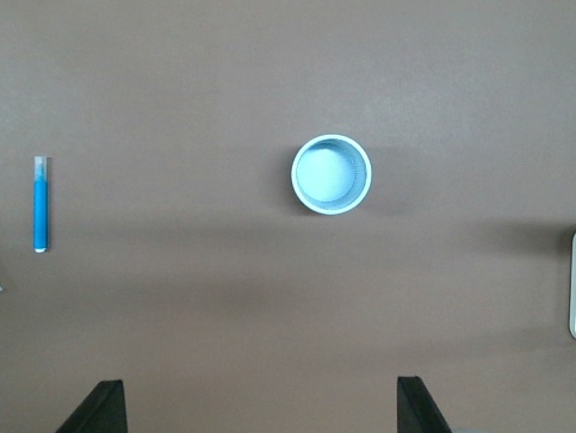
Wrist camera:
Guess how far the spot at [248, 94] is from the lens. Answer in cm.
about 60.7 centimetres

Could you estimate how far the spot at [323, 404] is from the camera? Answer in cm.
about 65.3 centimetres

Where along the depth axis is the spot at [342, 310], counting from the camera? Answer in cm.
about 63.5 centimetres

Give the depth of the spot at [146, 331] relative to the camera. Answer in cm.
about 65.3 centimetres

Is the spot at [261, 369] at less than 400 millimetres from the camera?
no

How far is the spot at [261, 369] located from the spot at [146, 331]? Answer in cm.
about 17.2 centimetres

